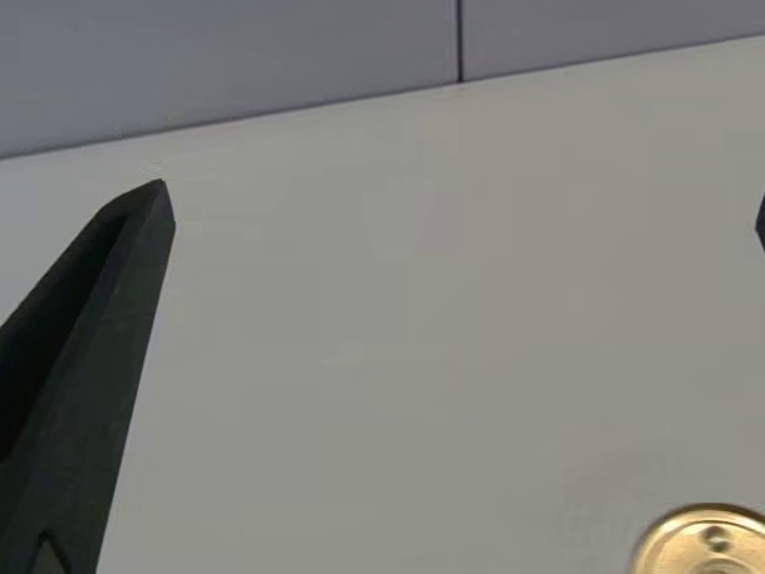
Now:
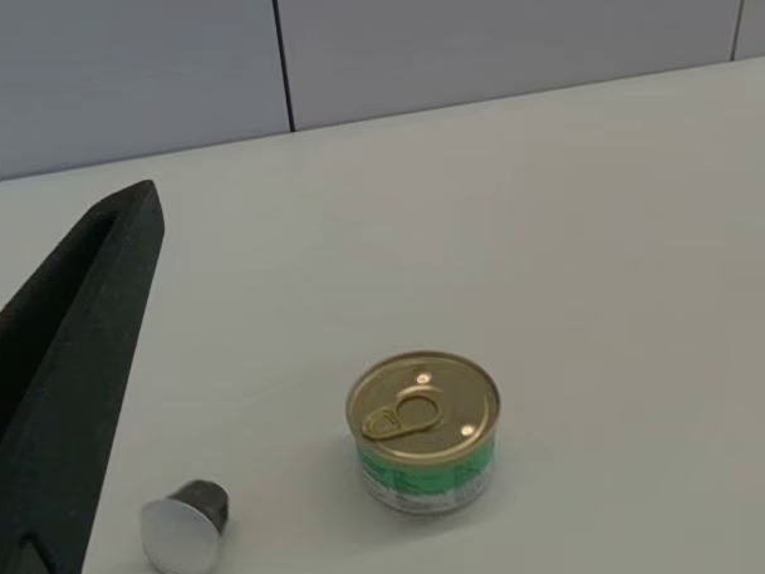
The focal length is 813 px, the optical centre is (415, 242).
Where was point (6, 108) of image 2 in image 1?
[128, 57]
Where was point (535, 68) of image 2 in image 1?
[763, 7]
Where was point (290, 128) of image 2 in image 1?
[458, 78]
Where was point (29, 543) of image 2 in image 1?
on the gripper
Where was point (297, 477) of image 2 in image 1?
out of view
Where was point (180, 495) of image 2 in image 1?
out of view
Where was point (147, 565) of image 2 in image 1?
out of view
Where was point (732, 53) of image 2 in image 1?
out of view
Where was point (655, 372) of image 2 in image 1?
out of view
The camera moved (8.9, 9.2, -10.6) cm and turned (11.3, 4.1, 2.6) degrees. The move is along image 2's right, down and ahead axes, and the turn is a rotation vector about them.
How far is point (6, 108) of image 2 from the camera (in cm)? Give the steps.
Match in image 1: (128, 57)
Lens distortion: small
Corrected for the turn = (128, 57) rotated by (-11.3, -4.1, -2.6) degrees = (64, 232)
Shift in y = 232 - 108 = 124 px
Pixels from centre = 232 - 242 = -10 px
Depth = (focal length * move down - pixels from centre * move ahead) / shift = (813 * 9.2 - (-10) * (-10.6)) / 124 = (7479.6 - 106) / 124 = 7373.6 / 124 = 59.5 cm
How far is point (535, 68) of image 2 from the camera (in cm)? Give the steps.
Match in image 1: (763, 7)
Lens distortion: small
Corrected for the turn = (763, 7) rotated by (-11.3, -4.1, -2.6) degrees = (678, 164)
Shift in x = 678 - 535 = 143 px
Pixels from centre = 678 - 415 = 263 px
Depth = (focal length * move right - pixels from centre * move ahead) / shift = (813 * 8.9 - 263 * (-10.6)) / 143 = (7235.7 - (-2787.8)) / 143 = 10023.5 / 143 = 70.1 cm
